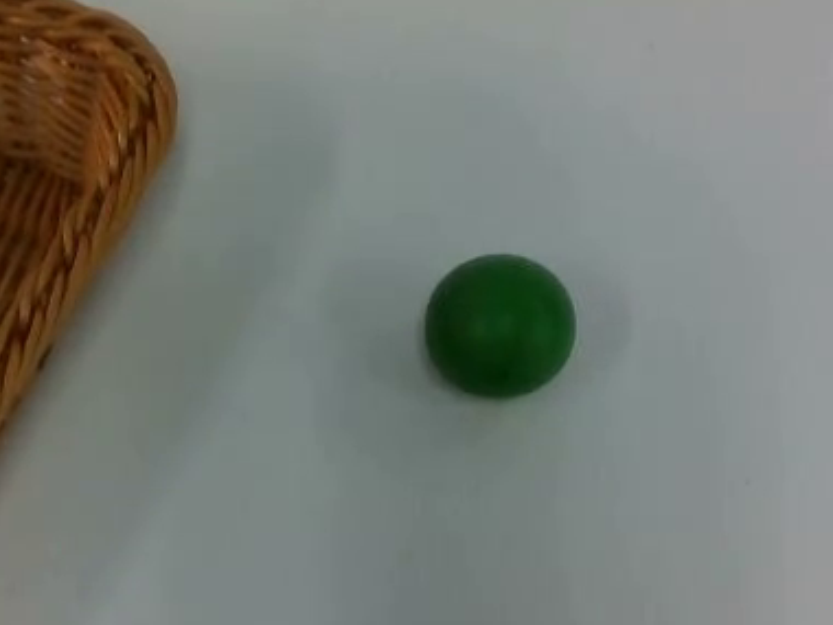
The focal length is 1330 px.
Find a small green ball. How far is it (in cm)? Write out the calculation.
Location: (500, 325)
Opposite edges: (424, 326), (575, 326)
Size in pixels = 575 − 424 = 151 px
Physical size ≈ 4.3 cm
Distance from the camera = focal length × physical size / size in pixels = 1330 × 4.3 / 151 = 37.9 cm
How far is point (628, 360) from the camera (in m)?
0.412
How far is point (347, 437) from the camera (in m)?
0.406
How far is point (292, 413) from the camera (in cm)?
40.9
